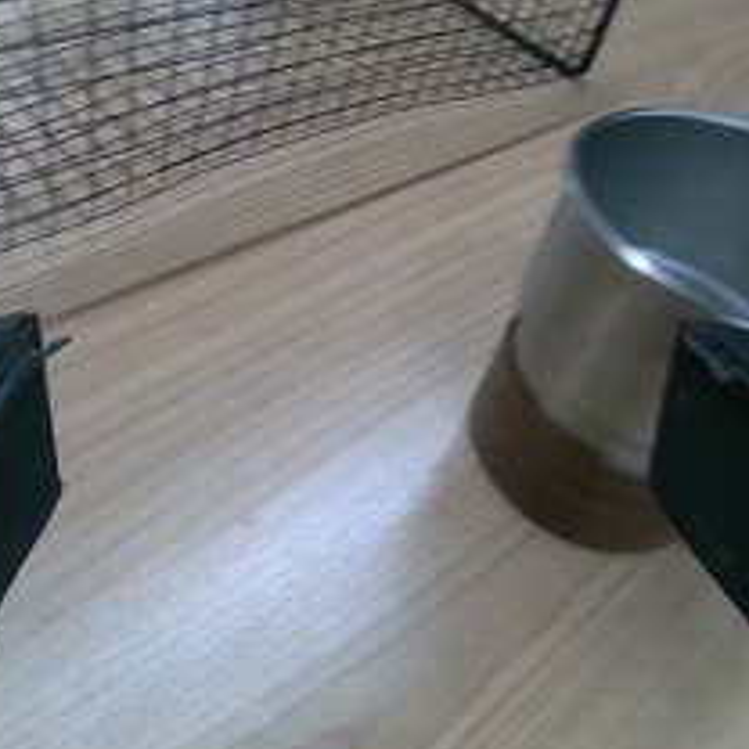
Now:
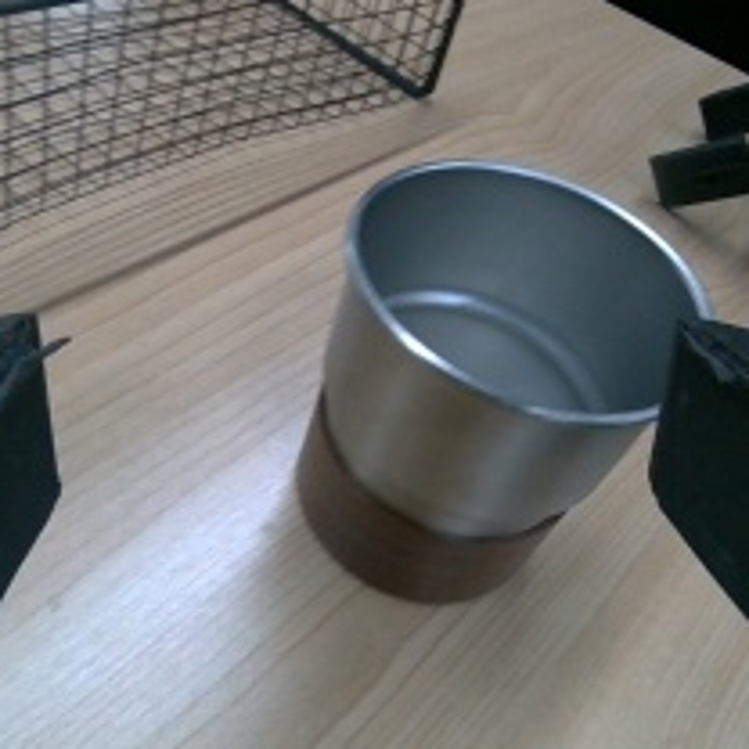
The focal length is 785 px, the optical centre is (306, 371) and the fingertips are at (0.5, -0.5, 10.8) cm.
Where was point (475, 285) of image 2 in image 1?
[664, 239]
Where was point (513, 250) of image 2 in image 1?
[710, 204]
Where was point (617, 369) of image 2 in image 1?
out of view
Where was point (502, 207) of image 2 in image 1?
[705, 158]
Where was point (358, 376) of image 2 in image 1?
[567, 306]
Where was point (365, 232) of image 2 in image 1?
[583, 166]
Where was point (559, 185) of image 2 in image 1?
out of view
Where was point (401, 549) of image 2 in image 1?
[587, 489]
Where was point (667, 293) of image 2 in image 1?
out of view
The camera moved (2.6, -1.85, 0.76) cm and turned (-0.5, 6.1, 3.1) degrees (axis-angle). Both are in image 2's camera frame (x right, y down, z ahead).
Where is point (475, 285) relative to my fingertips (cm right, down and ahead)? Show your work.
Same point in image 1: (664, 239)
Lens distortion: small
With the camera's turn undone = (664, 239) rotated by (0.5, -6.1, -3.1) degrees = (560, 221)
Shift in x = 560 - 475 = 85 px
Pixels from centre = 560 - 306 = 254 px
Depth = (focal length · move right - pixels from centre · move ahead) / shift = (785 · 2.6 - 254 · 0.76) / 85 = (2041 - 193.04) / 85 = 1847.96 / 85 = 21.7 cm
Right of the camera = (x - centre x) · depth / focal length = (475 - 306) · 21.7 / 785 = 4.7 cm
Down from the camera = (y - centre y) · depth / focal length = (285 - 371) · 21.7 / 785 = -2.4 cm
Offset = (right, down, depth) - fingertips = (4.7, -2.4, 21.7) - (0.5, -0.5, 10.8) = (4.2, -1.9, 10.9) cm
Would closing now pinch that exact spot? no
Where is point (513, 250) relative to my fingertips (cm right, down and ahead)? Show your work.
Same point in image 1: (710, 204)
Lens distortion: small
With the camera's turn undone = (710, 204) rotated by (0.5, -6.1, -3.1) degrees = (601, 186)
Shift in x = 601 - 513 = 88 px
Pixels from centre = 601 - 306 = 295 px
Depth = (focal length · move right - pixels from centre · move ahead) / shift = (785 · 2.6 - 295 · 0.76) / 88 = (2041 - 224.2) / 88 = 1816.8 / 88 = 20.6 cm
Right of the camera = (x - centre x) · depth / focal length = (513 - 306) · 20.6 / 785 = 5.4 cm
Down from the camera = (y - centre y) · depth / focal length = (250 - 371) · 20.6 / 785 = -3.2 cm
Offset = (right, down, depth) - fingertips = (5.4, -3.2, 20.6) - (0.5, -0.5, 10.8) = (4.9, -2.7, 9.8) cm
Would closing now pinch that exact spot? no
